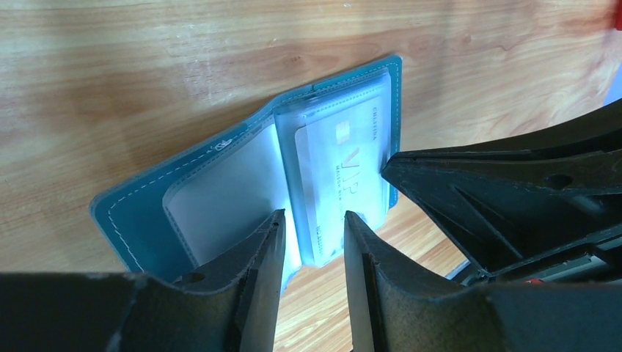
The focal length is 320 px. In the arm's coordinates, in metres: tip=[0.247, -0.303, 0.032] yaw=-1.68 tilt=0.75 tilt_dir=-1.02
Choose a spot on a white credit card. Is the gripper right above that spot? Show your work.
White credit card: at (342, 143)
Going straight down, the gripper lands at: (301, 206)
Gap right in the image: about 0.024 m
Gap up in the image: about 0.029 m
Image right, in the arm's axes = (cos(yaw), sin(yaw)) = (cos(-1.68), sin(-1.68)) = (-0.109, -0.994)
Image up, in the arm's axes = (-sin(yaw), cos(yaw)) = (0.994, -0.109)
Move = gap right * image right + gap up * image up = 0.024 * (-0.109, -0.994) + 0.029 * (0.994, -0.109) = (0.026, -0.027) m
Target = tip + move = (0.247, -0.303) + (0.026, -0.027) = (0.273, -0.330) m
Distance to move = sqrt(0.026^2 + (-0.027)^2) = 0.037 m
Lined up (within 0.02 m)? 0.037 >= 0.02, so no
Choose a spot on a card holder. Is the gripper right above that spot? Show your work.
Card holder: at (177, 213)
Going straight down, the gripper lands at: (301, 206)
Gap right in the image: about -0.055 m
Gap up in the image: about 0.012 m (measured in the arm's xy plane; from this camera angle, the point appears below the landing spot)
Image right, in the arm's axes = (cos(yaw), sin(yaw)) = (cos(-1.68), sin(-1.68)) = (-0.109, -0.994)
Image up, in the arm's axes = (-sin(yaw), cos(yaw)) = (0.994, -0.109)
Move = gap right * image right + gap up * image up = -0.055 * (-0.109, -0.994) + 0.012 * (0.994, -0.109) = (0.018, 0.053) m
Target = tip + move = (0.247, -0.303) + (0.018, 0.053) = (0.265, -0.250) m
Distance to move = sqrt(0.018^2 + 0.053^2) = 0.056 m
Lined up (within 0.02 m)? 0.056 >= 0.02, so no
